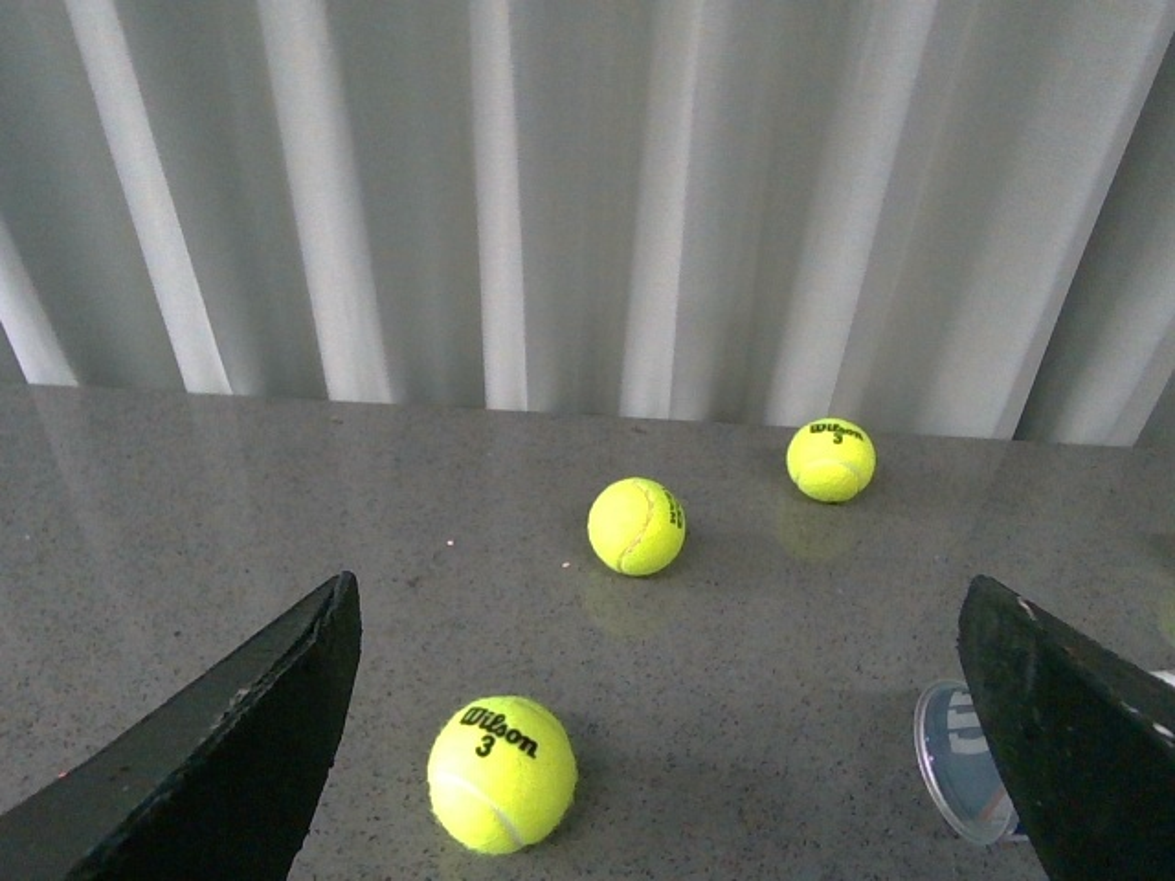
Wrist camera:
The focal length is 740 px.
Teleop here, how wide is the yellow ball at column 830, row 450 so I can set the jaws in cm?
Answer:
Roughly 6.5 cm.
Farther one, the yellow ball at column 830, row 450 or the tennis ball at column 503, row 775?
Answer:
The yellow ball.
